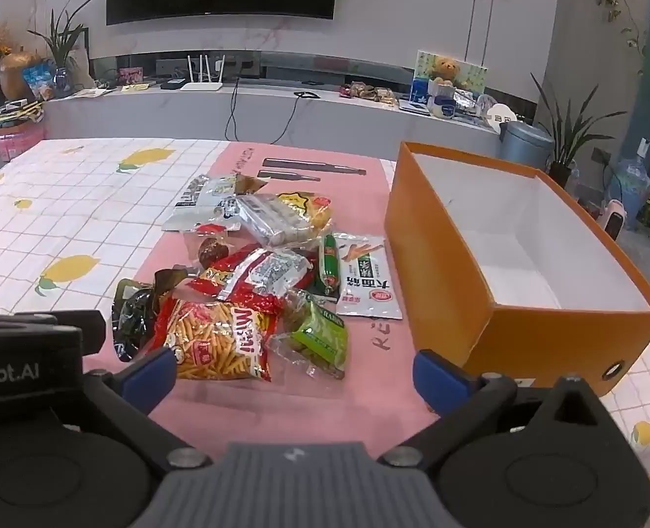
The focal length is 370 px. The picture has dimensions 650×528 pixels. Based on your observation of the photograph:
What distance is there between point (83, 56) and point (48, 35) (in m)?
0.329

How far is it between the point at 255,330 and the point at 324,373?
0.196 ft

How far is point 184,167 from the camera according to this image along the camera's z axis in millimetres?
551

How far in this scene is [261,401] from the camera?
0.249m

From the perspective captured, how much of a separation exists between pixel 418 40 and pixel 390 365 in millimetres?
1740

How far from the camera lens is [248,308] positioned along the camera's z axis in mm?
282

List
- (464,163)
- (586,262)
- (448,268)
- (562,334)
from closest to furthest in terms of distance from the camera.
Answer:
1. (562,334)
2. (448,268)
3. (586,262)
4. (464,163)

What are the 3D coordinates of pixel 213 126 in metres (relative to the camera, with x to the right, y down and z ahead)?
(-0.508, -0.639, 1.566)

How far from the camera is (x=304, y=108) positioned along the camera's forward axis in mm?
1518

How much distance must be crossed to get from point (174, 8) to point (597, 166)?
8.307 ft

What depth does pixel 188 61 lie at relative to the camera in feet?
5.199

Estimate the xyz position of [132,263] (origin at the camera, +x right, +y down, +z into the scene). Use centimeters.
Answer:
(-20.2, -0.1, 35.1)

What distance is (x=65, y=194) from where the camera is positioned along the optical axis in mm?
452

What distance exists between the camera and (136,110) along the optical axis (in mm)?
1503

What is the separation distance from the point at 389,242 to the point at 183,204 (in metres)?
0.249

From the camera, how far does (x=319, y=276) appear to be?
13.65 inches

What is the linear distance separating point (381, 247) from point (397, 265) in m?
0.032

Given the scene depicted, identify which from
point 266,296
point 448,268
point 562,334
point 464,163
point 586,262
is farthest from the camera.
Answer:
point 464,163

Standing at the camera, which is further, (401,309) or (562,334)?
(401,309)

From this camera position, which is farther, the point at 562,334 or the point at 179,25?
the point at 179,25

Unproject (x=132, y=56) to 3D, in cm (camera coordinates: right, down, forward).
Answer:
(-103.5, -115.2, 158.9)

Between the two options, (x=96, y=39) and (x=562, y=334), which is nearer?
(x=562, y=334)

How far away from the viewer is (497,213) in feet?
1.514
